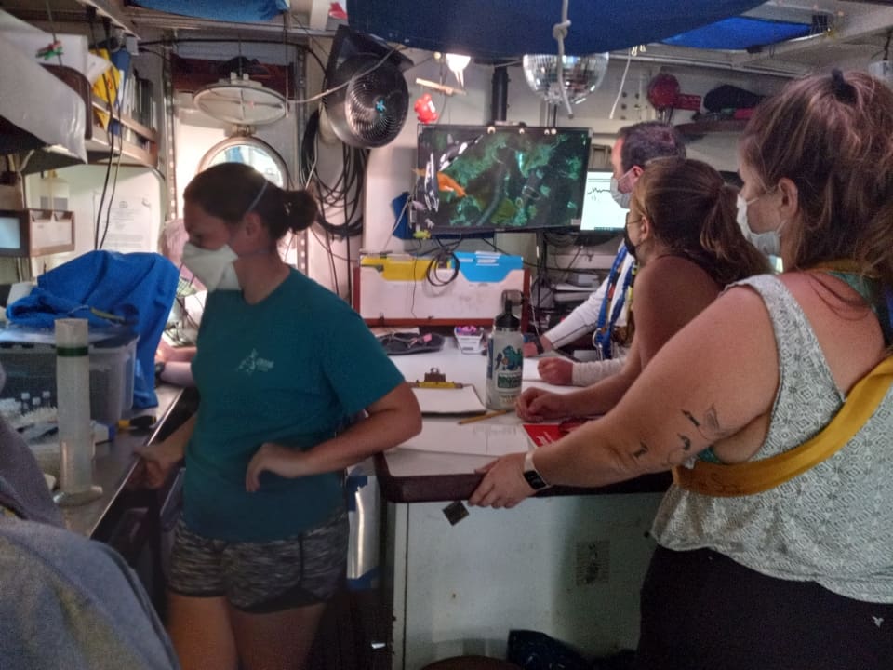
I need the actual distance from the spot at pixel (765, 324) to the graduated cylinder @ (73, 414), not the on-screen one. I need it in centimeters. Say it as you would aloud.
One hundred sixteen centimetres
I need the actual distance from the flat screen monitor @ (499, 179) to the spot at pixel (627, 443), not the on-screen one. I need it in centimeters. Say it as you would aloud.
Two hundred sixty-six centimetres
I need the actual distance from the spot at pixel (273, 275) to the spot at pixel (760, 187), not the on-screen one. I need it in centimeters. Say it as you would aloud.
Eighty-three centimetres
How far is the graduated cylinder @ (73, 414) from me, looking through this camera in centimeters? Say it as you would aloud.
One hundred fifty-three centimetres
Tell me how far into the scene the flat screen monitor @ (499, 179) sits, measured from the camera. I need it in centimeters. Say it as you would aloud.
Three hundred ninety-nine centimetres
